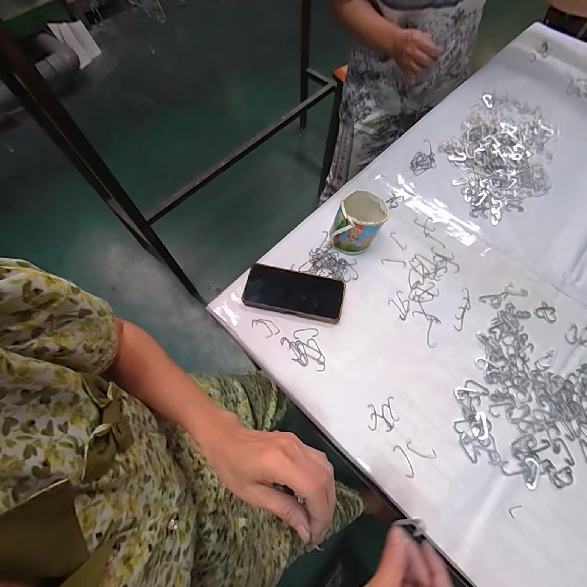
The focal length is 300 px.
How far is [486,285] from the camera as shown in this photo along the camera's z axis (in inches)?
20.83

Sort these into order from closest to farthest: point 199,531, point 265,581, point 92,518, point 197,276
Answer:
point 92,518, point 199,531, point 265,581, point 197,276

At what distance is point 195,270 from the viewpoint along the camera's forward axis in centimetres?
169.4

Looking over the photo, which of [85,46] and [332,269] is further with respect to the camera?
[85,46]

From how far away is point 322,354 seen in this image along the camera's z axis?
18.94 inches

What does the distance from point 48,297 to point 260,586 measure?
1.649 feet

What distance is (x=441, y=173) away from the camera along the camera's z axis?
2.099ft

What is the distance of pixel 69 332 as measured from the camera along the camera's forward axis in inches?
8.96

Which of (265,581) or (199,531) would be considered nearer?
(199,531)

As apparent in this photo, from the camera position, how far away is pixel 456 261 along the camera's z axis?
1.810 ft

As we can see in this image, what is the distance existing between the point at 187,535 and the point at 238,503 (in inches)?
5.69

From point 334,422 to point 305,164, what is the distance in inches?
68.35

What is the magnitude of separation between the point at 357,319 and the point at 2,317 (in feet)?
1.410

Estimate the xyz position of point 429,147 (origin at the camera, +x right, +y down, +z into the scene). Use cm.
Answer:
(30.8, -33.1, 67.4)

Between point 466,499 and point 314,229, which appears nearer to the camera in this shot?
point 466,499

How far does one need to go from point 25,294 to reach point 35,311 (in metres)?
0.019

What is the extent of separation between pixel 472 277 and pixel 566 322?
16.0 centimetres

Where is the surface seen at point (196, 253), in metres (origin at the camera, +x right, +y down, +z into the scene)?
(-0.541, -0.221, 1.664)

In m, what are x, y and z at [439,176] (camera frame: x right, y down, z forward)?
(0.313, -0.250, 0.636)

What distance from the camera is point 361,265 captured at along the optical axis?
0.548m

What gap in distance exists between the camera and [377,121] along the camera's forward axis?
0.911 m

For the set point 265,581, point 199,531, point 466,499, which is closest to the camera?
point 199,531

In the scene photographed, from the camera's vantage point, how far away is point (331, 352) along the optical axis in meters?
0.482
